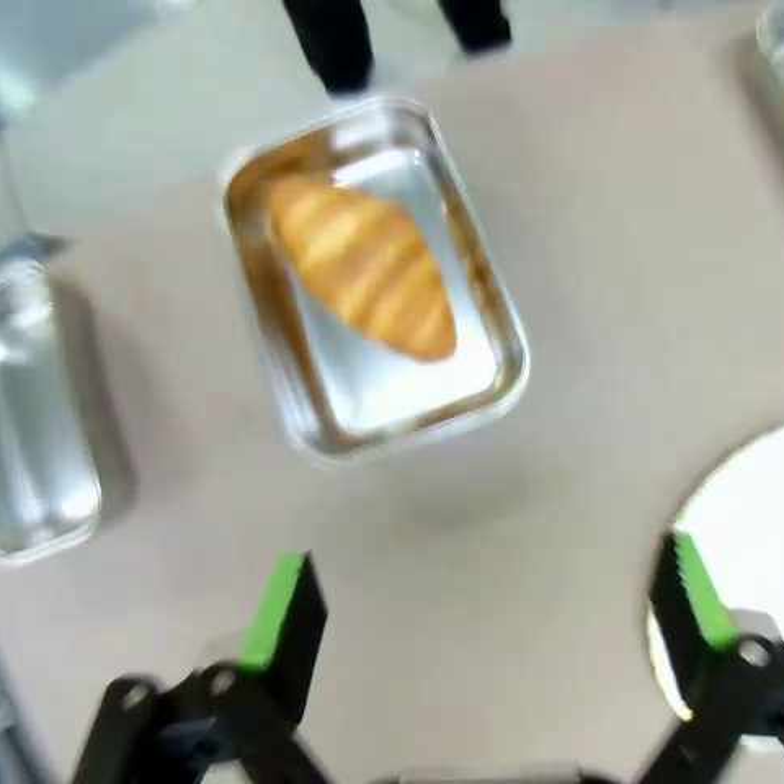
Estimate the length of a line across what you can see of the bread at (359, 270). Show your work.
Real size ~ 6.6 cm
Edge pixels: (325, 305), (410, 219)
Apparent size = sqrt((410 - 325)**2 + (305 - 219)**2) = 121 px
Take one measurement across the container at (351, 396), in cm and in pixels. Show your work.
Real size ~ 19.0 cm
Edge pixels: (315, 125), (425, 438)
Apparent size = sqrt((425 - 315)**2 + (438 - 125)**2) = 332 px
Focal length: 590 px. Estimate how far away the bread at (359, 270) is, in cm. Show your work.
Depth = focal length * real size / apparent size = 590 * 6.6 / 121 = 32.2 cm
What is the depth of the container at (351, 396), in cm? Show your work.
Depth = focal length * real size / apparent size = 590 * 19.0 / 332 = 33.8 cm
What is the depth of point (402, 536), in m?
0.347
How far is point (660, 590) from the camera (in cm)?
12.6
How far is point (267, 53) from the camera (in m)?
1.332
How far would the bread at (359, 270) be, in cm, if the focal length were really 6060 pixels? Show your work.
Depth = focal length * real size / apparent size = 6060 * 6.6 / 121 = 330.5 cm
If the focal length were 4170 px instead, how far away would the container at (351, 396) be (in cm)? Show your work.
Depth = focal length * real size / apparent size = 4170 * 19.0 / 332 = 238.6 cm
